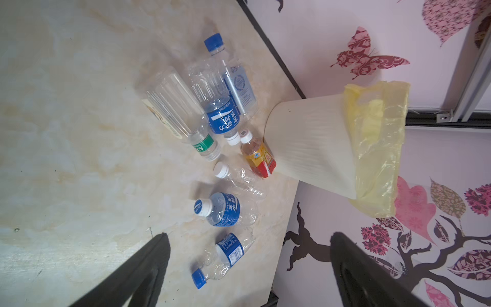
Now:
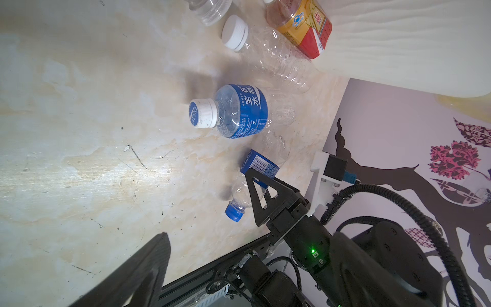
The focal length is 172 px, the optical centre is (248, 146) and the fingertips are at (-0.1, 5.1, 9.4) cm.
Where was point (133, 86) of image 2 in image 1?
[161, 192]
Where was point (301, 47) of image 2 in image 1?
[258, 169]
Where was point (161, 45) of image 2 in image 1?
[181, 169]
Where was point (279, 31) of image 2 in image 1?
[246, 159]
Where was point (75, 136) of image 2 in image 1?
[124, 222]
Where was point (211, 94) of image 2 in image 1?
[208, 195]
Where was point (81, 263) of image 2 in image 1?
out of view
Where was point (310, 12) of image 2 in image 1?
[263, 153]
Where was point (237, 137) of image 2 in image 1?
[218, 226]
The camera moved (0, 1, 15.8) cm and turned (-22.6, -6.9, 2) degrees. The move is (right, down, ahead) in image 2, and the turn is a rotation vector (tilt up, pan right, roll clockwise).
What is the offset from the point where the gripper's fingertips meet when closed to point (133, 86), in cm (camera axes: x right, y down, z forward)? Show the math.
In image 1: (161, 192)
Lens distortion: small
Without the rotation = (161, 192) rotated by (22.6, 6.9, -2) degrees = (188, 125)
Shift in x = 188 − 133 = 55 px
Pixels from centre = 188 − 248 = -60 px
Depth = (focal length × move right − pixels from centre × move ahead) / shift = (172 × 0 − (-60) × 15.8) / 55 = (0 − (-948)) / 55 = 948 / 55 = 17.2 cm
Right of the camera ≈ -11.6 cm
Down from the camera ≈ -5.6 cm
From the fingertips = (right, down, depth) − fingertips = (-11.6, -5.6, 17.2) − (-0.1, 5.1, 9.4) = (-11.5, -10.7, 7.8) cm
If I closed now, would that point be between the fingertips? no
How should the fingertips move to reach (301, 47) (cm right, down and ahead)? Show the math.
In image 1: (258, 169)
Lens distortion: small, but non-square pixels can throw off triangulation
Depth ≈ 25.4 cm
Right of the camera ≈ 7.8 cm
Down from the camera ≈ -13.7 cm
From the fingertips = (right, down, depth) − fingertips = (7.8, -13.7, 25.4) − (-0.1, 5.1, 9.4) = (7.9, -18.8, 16.0) cm
If I closed now, would that point be between the fingertips? no
